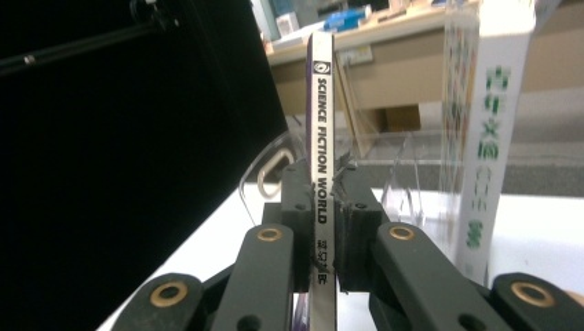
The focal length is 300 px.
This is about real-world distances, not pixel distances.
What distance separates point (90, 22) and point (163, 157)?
0.584m

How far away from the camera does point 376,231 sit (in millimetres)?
78

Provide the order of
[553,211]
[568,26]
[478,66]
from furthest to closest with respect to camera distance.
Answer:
[568,26] > [553,211] > [478,66]

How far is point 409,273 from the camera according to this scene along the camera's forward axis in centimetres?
5.8

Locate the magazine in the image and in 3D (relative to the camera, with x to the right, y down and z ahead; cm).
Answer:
[321, 138], at (0.9, -0.9, 9.5)

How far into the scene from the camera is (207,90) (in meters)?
1.519

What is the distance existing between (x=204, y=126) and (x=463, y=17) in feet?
4.808

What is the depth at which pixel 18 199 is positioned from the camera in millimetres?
965

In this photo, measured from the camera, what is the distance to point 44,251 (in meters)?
1.030

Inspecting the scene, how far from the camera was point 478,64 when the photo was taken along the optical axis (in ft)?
0.406

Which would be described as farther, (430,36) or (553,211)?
(430,36)

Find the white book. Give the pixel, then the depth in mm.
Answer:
[493,138], 137 mm

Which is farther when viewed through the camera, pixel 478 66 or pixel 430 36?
pixel 430 36

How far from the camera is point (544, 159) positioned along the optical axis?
4.497 feet

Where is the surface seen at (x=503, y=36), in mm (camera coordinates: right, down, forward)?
(82, -50, 115)

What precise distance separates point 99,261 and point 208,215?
21.41 inches

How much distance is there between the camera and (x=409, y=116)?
193.9cm

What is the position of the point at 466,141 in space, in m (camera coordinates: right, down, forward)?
(0.085, -0.012, 0.146)

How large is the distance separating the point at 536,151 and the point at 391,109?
0.798 meters
